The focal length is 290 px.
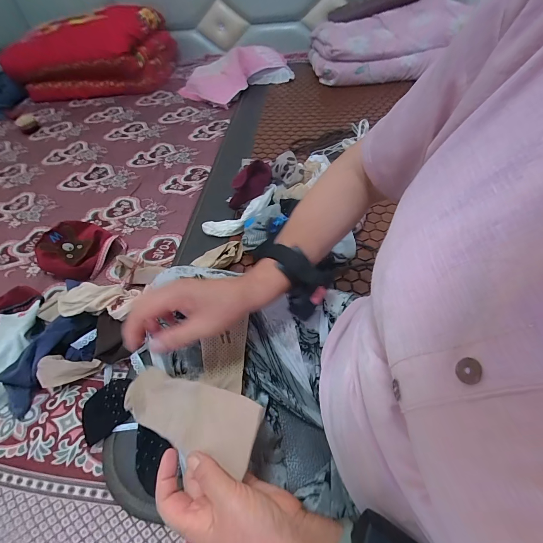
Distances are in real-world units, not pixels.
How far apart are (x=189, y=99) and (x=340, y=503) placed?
1.49 m

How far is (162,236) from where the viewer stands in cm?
71.4

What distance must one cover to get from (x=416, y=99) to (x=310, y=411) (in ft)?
1.21

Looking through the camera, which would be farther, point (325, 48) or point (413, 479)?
point (325, 48)

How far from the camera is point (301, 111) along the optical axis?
1.09 meters

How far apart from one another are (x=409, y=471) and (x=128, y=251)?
68.7 centimetres

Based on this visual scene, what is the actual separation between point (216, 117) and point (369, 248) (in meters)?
0.88

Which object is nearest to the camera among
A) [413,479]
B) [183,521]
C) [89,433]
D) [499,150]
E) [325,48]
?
[499,150]

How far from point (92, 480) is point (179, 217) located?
55.6 cm

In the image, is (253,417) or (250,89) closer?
(253,417)

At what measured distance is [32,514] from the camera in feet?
1.24

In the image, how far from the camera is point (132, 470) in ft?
1.29

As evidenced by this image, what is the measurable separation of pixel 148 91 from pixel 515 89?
172.2cm

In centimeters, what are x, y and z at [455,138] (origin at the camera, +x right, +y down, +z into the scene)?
(12.3, -8.9, 19.3)

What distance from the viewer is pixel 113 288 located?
18.98 inches

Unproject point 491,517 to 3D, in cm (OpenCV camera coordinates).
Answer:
(9.3, 10.3, 12.1)

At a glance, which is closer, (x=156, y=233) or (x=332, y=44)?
(x=156, y=233)

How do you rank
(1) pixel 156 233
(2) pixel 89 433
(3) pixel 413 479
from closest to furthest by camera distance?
(3) pixel 413 479 → (2) pixel 89 433 → (1) pixel 156 233

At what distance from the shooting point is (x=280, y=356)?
38.4cm

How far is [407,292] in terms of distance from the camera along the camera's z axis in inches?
7.13

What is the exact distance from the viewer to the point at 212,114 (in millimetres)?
1167

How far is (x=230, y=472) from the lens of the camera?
275mm

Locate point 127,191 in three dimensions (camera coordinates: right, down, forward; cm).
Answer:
(-43.2, -23.9, 86.1)
